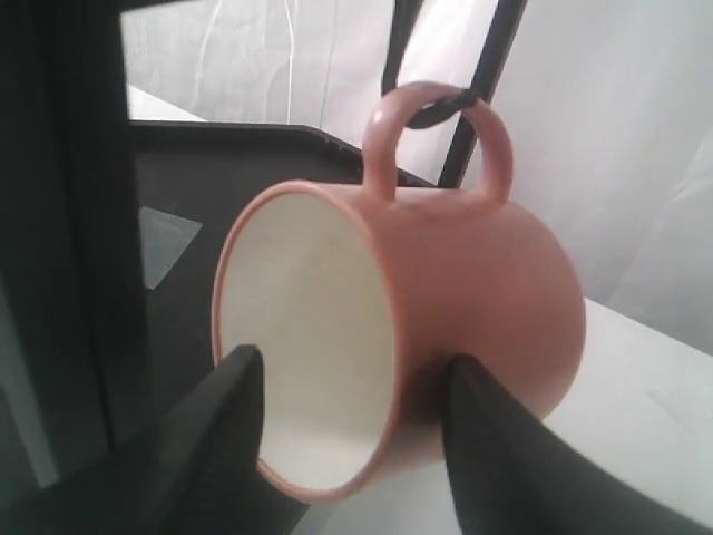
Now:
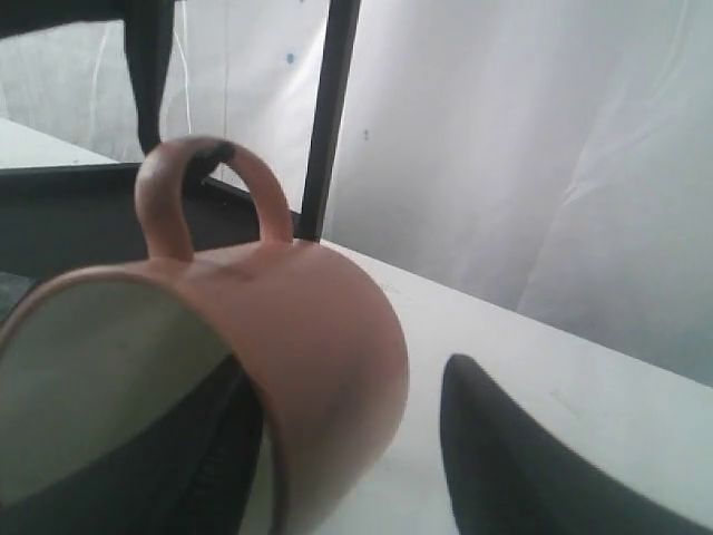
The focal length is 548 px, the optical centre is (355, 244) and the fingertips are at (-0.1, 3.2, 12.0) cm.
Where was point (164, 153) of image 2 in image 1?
[399, 96]
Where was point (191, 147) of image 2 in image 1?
[429, 93]
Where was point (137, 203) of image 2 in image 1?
[364, 141]
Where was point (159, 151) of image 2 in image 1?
[395, 94]
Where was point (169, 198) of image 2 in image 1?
[392, 141]
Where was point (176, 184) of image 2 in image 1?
[399, 129]
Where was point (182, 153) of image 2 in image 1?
[416, 98]
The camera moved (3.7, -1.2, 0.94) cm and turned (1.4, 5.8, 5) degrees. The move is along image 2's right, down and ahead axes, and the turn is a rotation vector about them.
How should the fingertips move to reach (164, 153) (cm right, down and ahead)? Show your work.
Match in image 1: (399, 96)
Lens distortion: small
Corrected for the turn = (399, 96) rotated by (-1.4, -5.8, -5) degrees = (331, 110)
Disparity in x = 331 - 164 = 167 px
Pixels from centre = 331 - 355 = -24 px
Depth = (focal length * move right - pixels from centre * move ahead) / disparity = (548 * 3.7 - (-24) * 0.94) / 167 = (2027.6 - (-22.56)) / 167 = 2050.16 / 167 = 12.3 cm
Right of the camera = (x - centre x) * depth / focal length = (164 - 355) * 12.3 / 548 = -4.3 cm
Down from the camera = (y - centre y) * depth / focal length = (153 - 244) * 12.3 / 548 = -2.0 cm
From the fingertips = (right, down, depth) - fingertips = (-4.3, -2.0, 12.3) - (-0.1, 3.2, 12.0) = (-4.2, -5.2, 0.3) cm
If I closed now, would that point be between the fingertips? no
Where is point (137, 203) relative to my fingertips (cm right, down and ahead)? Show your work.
Match in image 1: (364, 141)
Lens distortion: small
Corrected for the turn = (364, 141) rotated by (-1.4, -5.8, -5) degrees = (300, 156)
Disparity in x = 300 - 137 = 163 px
Pixels from centre = 300 - 355 = -55 px
Depth = (focal length * move right - pixels from centre * move ahead) / disparity = (548 * 3.7 - (-55) * 0.94) / 163 = (2027.6 - (-51.7)) / 163 = 2079.3 / 163 = 12.8 cm
Right of the camera = (x - centre x) * depth / focal length = (137 - 355) * 12.8 / 548 = -5.1 cm
Down from the camera = (y - centre y) * depth / focal length = (203 - 244) * 12.8 / 548 = -1.0 cm
From the fingertips = (right, down, depth) - fingertips = (-5.1, -1.0, 12.8) - (-0.1, 3.2, 12.0) = (-5.0, -4.2, 0.8) cm
If I closed now, would that point be between the fingertips? no
